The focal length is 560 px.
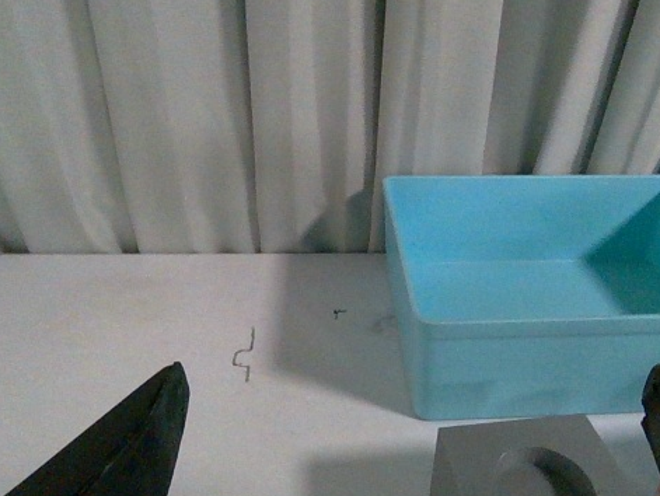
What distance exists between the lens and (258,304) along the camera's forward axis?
55.7cm

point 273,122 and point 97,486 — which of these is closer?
point 97,486

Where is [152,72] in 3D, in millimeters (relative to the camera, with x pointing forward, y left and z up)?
(514, 161, 159)

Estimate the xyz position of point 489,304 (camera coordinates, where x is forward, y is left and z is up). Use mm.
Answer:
(545, -158, -56)

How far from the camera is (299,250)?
635 mm

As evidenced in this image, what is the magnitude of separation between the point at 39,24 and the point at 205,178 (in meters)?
0.195

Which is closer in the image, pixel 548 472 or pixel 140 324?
pixel 548 472

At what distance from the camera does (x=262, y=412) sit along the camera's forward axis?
438mm

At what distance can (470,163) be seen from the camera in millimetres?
563

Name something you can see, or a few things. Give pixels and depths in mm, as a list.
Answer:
- box (578, 294): 557 mm

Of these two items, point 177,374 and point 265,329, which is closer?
point 177,374

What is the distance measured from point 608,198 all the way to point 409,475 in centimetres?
37.0

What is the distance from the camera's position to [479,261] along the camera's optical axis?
610 millimetres

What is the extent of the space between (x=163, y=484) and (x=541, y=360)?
342 mm

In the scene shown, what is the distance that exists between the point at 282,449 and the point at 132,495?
0.345 m

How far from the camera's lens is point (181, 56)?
506mm

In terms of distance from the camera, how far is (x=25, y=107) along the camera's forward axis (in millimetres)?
529

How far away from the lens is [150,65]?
509mm
